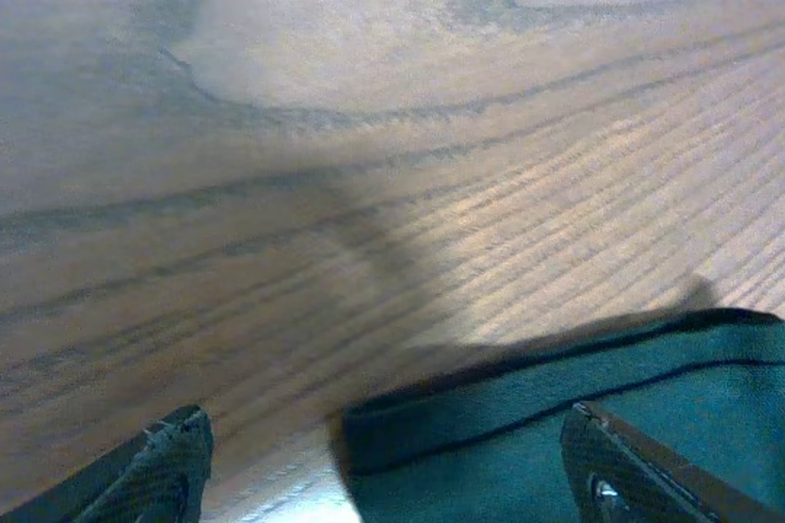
<question>Is the fabric at [454, 448] positioned less than 0.9 in from the arm's fingertips? (yes/no)</question>
<answer>No</answer>
